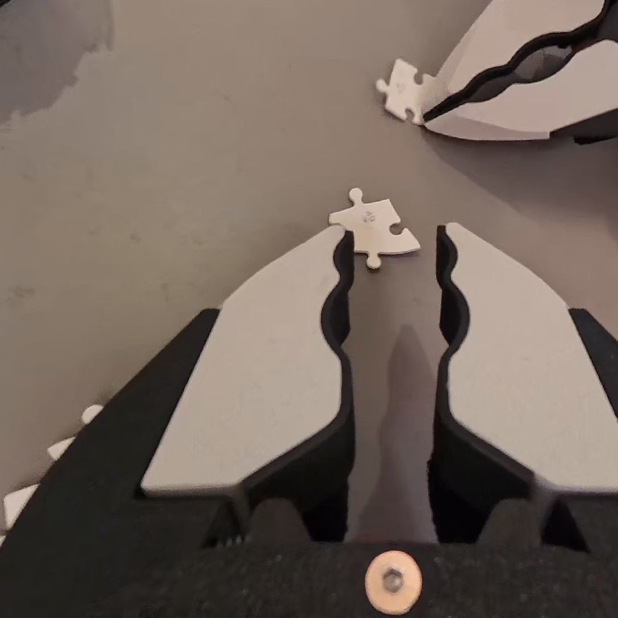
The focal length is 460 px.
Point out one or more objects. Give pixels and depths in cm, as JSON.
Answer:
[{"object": "grey table", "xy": [150, 84], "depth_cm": 18.4}]

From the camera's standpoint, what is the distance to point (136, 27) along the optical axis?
18.8 cm

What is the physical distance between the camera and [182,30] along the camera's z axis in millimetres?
191

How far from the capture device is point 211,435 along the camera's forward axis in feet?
0.247

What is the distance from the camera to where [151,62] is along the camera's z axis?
18.6 centimetres

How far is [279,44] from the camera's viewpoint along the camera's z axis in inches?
7.81

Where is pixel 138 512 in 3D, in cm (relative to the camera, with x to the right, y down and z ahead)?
(-2.1, 2.5, 6.8)

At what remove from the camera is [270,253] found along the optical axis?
7.00 inches

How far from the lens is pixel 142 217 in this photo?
0.566ft

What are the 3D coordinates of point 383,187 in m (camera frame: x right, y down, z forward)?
(0.034, -0.054, 0.192)

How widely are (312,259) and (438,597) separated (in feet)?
0.247

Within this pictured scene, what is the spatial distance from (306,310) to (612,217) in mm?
205

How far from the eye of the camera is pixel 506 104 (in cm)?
17.1
